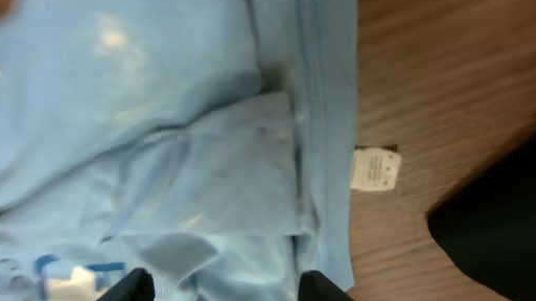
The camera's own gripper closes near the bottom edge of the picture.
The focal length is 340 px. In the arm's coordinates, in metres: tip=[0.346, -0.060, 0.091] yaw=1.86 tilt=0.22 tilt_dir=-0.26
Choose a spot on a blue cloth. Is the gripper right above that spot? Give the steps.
Blue cloth: at (119, 143)
Spot straight below the gripper: (245, 138)
Offset right in the image ≈ -0.069 m
Offset up in the image ≈ -0.014 m
Image right, in the arm's axes = (cos(yaw), sin(yaw)) = (cos(1.86), sin(1.86)) = (-0.285, 0.958)
Image up, in the arm's axes = (-sin(yaw), cos(yaw)) = (-0.958, -0.285)
Move = offset right × image right + offset up × image up = -0.069 × (-0.285, 0.958) + (-0.014) × (-0.958, -0.285) = (0.033, -0.062) m
Goal = tip + move = (0.346, -0.060) + (0.033, -0.062) = (0.379, -0.122) m
Length of the move = √(0.033² + (-0.062)²) = 0.070 m
Lined up (within 0.02 m)? 0.070 ≥ 0.02, so no
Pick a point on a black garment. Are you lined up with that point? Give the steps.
Black garment: at (495, 227)
Spot straight below the gripper: (245, 138)
Offset right in the image ≈ 0.131 m
Offset up in the image ≈ -0.043 m
Image right, in the arm's axes = (cos(yaw), sin(yaw)) = (cos(1.86), sin(1.86)) = (-0.285, 0.958)
Image up, in the arm's axes = (-sin(yaw), cos(yaw)) = (-0.958, -0.285)
Move = offset right × image right + offset up × image up = 0.131 × (-0.285, 0.958) + (-0.043) × (-0.958, -0.285) = (0.004, 0.138) m
Goal = tip + move = (0.346, -0.060) + (0.004, 0.138) = (0.350, 0.078) m
Length of the move = √(0.004² + 0.138²) = 0.138 m
Lined up (within 0.02 m)? 0.138 ≥ 0.02, so no
